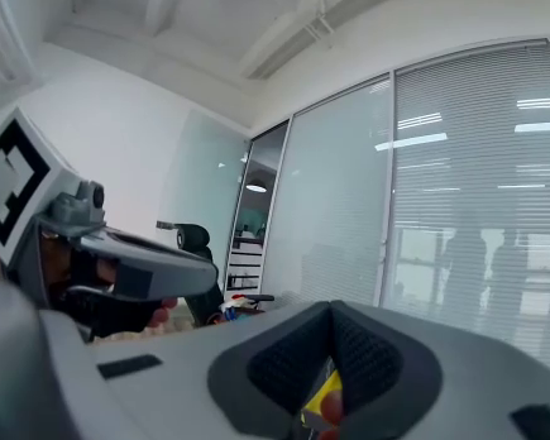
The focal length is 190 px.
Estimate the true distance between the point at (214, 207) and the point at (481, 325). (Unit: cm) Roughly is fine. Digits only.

254

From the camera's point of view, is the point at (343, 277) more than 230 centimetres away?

no

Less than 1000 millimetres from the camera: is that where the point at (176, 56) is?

no

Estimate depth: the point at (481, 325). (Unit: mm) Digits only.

432

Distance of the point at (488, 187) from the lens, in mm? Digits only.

475

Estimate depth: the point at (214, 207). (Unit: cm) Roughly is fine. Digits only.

237

